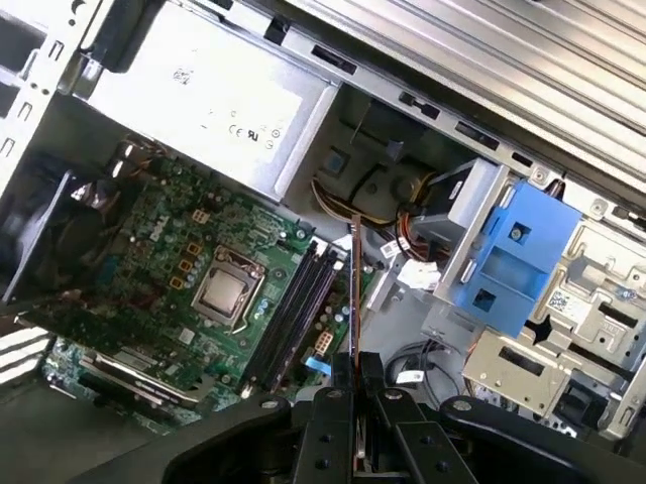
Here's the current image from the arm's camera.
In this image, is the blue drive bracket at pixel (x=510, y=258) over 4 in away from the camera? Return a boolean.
true
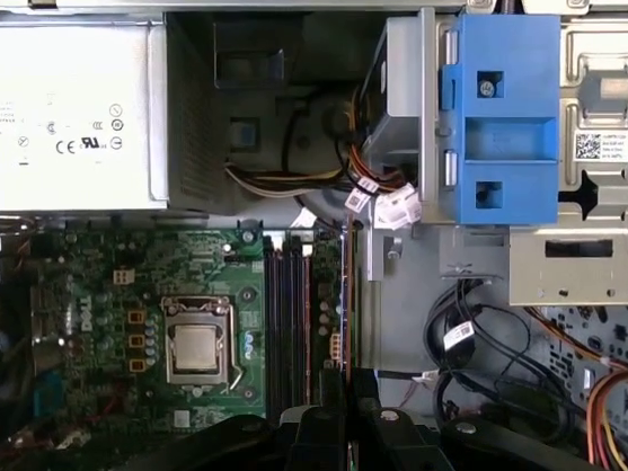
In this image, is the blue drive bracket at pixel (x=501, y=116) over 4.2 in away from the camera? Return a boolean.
true
